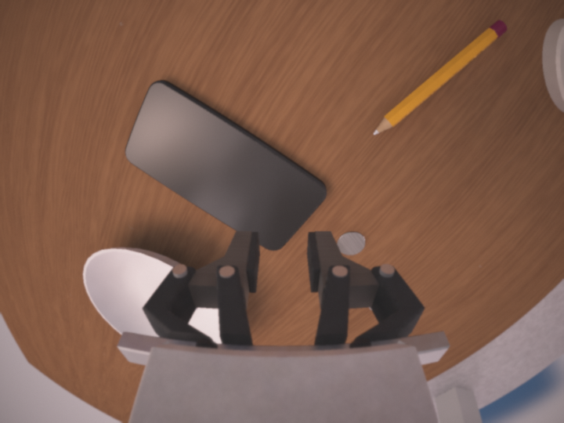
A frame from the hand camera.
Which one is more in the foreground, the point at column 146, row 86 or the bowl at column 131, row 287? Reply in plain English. The point at column 146, row 86 is closer.
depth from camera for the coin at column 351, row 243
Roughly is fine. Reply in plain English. I'd say 229 mm.
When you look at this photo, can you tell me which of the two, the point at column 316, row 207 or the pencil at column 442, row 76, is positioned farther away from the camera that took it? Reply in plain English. The point at column 316, row 207 is the more distant one.
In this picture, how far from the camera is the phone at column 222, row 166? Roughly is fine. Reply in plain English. Estimated at 199 mm.
